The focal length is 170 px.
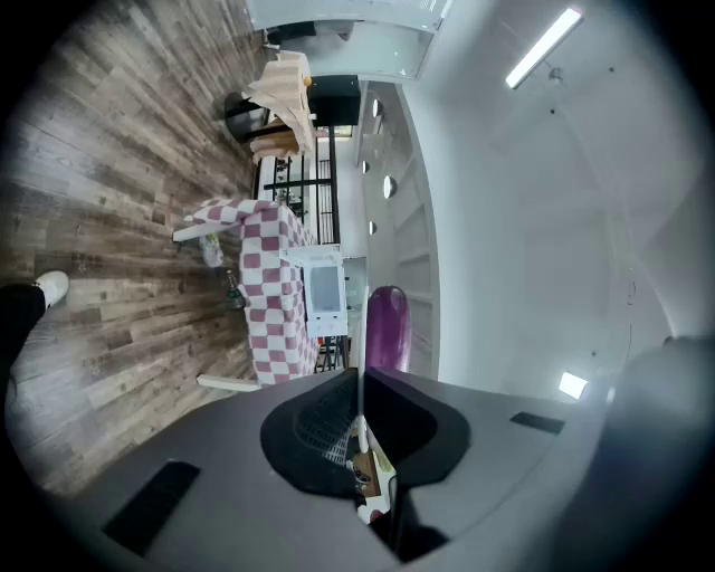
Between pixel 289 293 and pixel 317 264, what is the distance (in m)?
0.245

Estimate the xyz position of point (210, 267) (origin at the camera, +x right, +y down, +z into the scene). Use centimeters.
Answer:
(-112.1, -13.0, 103.8)

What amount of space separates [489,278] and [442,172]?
1604 mm

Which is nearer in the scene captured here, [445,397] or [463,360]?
[445,397]

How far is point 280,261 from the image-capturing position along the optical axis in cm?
71.9

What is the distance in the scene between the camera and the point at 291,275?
80.3 centimetres

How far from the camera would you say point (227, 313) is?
1.226 metres

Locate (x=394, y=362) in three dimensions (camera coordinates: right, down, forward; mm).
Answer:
(32, 68, 137)

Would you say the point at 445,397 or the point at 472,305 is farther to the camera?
the point at 472,305

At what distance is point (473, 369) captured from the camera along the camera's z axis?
2.055m

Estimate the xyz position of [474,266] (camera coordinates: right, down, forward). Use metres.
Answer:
(1.546, -0.243, 1.984)

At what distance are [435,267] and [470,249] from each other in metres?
0.581

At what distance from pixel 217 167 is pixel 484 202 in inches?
124.76

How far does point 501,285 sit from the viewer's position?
2.027 metres

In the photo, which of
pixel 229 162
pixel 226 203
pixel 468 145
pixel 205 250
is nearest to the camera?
pixel 226 203

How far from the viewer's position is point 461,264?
1.967 meters

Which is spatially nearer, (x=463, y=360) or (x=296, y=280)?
(x=296, y=280)

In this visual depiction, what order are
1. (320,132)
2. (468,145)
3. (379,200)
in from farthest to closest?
(379,200) → (468,145) → (320,132)

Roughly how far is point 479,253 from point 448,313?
0.944 m

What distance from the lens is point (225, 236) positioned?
1209mm

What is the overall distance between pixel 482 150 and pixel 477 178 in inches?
25.92

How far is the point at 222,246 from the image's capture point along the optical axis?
3.896 feet

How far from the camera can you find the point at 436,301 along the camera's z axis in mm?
2036
